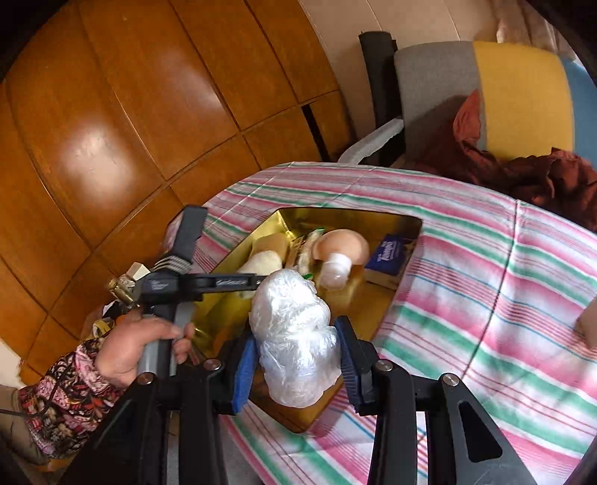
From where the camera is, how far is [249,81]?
79.0cm

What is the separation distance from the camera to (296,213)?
41.8 cm

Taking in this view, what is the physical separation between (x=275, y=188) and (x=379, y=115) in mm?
723

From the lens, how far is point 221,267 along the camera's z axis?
369 millimetres

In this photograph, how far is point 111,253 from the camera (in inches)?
25.88

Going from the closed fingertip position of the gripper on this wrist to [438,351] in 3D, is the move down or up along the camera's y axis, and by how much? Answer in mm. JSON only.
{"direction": "down", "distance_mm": 55}

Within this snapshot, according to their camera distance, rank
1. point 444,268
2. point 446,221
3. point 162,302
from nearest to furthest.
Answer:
point 162,302 < point 444,268 < point 446,221

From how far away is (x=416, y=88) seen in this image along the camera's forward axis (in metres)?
0.636

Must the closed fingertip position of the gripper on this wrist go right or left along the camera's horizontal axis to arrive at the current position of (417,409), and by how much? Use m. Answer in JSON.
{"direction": "right", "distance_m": 0.042}

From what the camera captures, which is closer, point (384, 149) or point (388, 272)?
point (388, 272)

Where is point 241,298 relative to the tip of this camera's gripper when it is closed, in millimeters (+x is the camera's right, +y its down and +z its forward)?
(-90, 25, 233)

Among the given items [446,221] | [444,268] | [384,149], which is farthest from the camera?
[384,149]

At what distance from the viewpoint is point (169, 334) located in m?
0.205

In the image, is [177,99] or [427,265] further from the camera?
[177,99]

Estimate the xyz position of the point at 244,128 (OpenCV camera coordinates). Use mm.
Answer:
(-230, -581, 867)

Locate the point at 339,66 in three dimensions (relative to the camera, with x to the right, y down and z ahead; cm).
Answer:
(25.7, -115.7, 98.4)

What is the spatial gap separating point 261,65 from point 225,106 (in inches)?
12.06

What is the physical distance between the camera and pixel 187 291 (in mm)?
203

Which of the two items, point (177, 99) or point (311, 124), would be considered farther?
point (311, 124)

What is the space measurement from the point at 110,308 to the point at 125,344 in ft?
1.564

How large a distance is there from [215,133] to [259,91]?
304mm

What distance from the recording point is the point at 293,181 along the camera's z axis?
2.071ft

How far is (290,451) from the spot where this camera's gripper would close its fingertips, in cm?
15.6

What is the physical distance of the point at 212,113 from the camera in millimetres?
756

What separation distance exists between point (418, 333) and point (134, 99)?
1047 millimetres

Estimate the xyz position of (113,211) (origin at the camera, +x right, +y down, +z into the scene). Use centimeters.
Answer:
(-66.8, -18.1, 62.7)

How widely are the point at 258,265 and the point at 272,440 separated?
232 millimetres
